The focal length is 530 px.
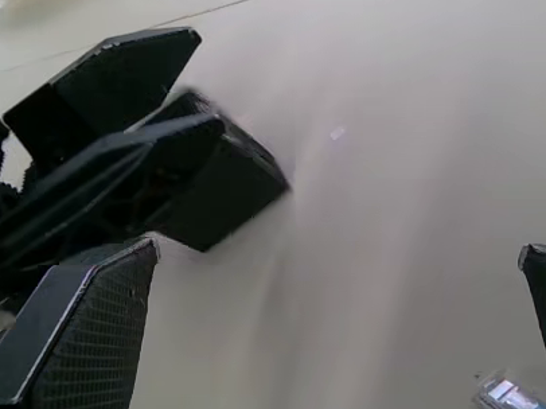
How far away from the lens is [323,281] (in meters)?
0.185

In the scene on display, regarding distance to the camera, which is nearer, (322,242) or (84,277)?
(84,277)

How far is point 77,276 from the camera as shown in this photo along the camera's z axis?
7.8 centimetres

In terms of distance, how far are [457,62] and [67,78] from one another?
148mm

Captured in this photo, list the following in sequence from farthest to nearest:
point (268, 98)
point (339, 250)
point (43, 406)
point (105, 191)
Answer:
point (268, 98) → point (339, 250) → point (105, 191) → point (43, 406)

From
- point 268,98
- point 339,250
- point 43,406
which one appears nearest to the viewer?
point 43,406

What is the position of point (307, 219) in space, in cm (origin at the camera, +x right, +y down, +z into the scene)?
(1.3, 0.6, 20.4)

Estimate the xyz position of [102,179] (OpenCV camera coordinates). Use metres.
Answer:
(-0.044, -0.006, 0.139)

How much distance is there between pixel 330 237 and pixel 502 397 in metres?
0.089

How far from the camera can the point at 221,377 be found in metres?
0.182

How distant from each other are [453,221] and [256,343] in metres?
0.079

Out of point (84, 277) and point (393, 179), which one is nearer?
point (84, 277)

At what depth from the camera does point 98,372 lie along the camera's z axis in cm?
7.2

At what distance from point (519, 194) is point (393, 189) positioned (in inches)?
1.73

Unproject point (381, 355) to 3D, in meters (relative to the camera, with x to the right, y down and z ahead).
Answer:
(0.033, 0.046, 0.158)

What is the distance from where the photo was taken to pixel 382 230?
0.185m

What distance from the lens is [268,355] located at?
0.585 ft

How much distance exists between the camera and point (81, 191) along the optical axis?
0.139m

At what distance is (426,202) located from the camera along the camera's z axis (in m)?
0.182

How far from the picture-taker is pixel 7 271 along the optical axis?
14.4 centimetres

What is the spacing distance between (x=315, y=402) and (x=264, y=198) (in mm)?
85

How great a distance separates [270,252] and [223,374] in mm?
49

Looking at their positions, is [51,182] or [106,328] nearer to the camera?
[106,328]
